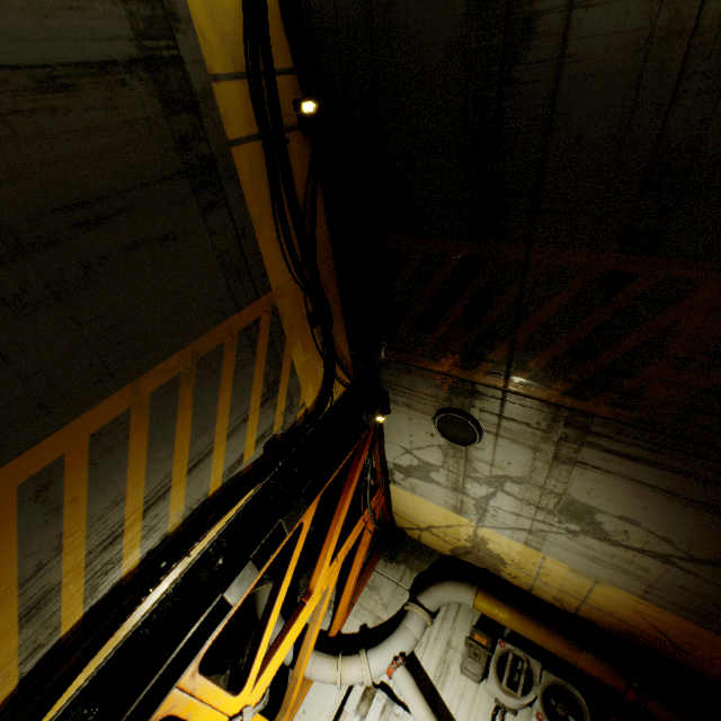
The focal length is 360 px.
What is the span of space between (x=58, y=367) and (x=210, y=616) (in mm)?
3741

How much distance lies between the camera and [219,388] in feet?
11.5

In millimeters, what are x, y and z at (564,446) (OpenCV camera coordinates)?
(2933, 1236, 5172)

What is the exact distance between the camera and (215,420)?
3570 millimetres

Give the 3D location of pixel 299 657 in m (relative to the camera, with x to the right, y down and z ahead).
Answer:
(-1.18, 5.71, 6.93)

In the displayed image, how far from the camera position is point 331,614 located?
331 inches

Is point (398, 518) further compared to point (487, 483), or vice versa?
point (398, 518)

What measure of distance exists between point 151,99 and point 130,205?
72 cm

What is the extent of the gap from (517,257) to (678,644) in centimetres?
762

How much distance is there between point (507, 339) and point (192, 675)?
5.57 m

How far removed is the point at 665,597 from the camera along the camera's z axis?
5848 millimetres

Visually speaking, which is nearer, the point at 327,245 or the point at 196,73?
the point at 196,73

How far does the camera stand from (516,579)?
7973 millimetres

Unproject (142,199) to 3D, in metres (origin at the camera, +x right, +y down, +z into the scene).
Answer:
(-1.53, -1.13, 2.53)

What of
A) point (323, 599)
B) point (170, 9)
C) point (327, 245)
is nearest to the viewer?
point (170, 9)

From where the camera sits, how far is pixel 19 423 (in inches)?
88.6

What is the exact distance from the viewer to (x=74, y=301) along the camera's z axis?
234 cm

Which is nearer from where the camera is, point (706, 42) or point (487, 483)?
point (706, 42)

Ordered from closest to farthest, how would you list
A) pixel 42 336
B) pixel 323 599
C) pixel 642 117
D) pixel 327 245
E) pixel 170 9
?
1. pixel 42 336
2. pixel 170 9
3. pixel 642 117
4. pixel 327 245
5. pixel 323 599

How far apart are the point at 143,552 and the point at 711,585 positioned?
7445 mm

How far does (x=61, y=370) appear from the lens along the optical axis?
237 cm

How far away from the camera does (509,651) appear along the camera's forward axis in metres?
7.04

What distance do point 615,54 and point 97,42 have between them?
3.60m
